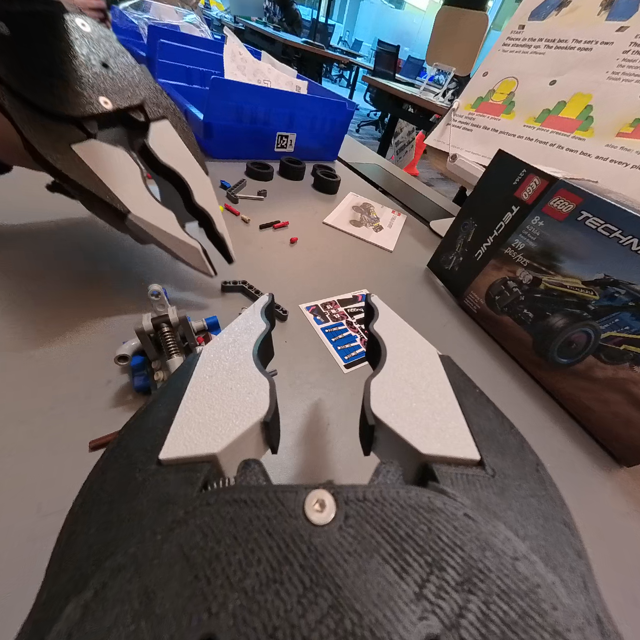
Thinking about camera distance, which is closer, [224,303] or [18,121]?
[18,121]

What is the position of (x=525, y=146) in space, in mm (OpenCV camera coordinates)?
(244, -205, 319)

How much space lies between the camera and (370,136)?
13.197ft

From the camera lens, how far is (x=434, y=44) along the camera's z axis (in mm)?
1548

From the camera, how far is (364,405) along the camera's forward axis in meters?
0.074

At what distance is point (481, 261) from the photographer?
0.283 meters

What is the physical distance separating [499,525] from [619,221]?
0.836 ft

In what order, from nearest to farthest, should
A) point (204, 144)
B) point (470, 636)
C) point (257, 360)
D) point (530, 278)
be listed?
point (470, 636), point (257, 360), point (530, 278), point (204, 144)

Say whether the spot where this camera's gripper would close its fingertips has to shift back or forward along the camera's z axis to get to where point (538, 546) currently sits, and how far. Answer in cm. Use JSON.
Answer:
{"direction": "back", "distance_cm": 10.5}

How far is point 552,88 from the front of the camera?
30.9cm

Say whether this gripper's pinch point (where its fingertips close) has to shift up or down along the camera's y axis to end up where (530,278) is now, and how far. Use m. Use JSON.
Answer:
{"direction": "up", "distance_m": 0.023}

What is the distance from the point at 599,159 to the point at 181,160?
40.0 centimetres

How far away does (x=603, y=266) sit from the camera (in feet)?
0.664

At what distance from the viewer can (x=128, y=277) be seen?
0.224 metres

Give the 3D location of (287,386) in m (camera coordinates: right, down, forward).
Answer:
(-0.023, 0.048, 0.192)

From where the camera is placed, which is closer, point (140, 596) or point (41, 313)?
point (140, 596)

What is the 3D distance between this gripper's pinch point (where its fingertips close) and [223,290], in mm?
122

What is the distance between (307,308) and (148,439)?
193 millimetres

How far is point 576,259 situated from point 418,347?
0.218m

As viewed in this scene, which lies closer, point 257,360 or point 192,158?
point 257,360

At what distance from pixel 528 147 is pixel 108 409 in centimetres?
47.5

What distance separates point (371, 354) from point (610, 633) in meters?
0.077

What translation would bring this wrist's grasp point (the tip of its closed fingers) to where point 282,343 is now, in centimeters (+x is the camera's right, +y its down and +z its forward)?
(-3.0, 3.3, 6.4)

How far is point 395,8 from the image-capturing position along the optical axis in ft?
15.271

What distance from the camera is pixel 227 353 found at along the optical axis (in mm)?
91

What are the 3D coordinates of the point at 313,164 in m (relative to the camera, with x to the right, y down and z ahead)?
(-0.012, -0.308, 0.531)

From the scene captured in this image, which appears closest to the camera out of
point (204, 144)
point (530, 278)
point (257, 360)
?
point (257, 360)
